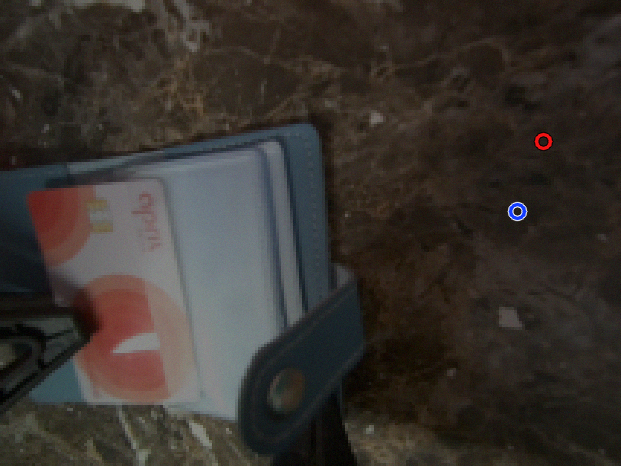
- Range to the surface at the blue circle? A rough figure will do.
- 7 centimeters.
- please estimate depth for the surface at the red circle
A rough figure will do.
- 7 centimeters.
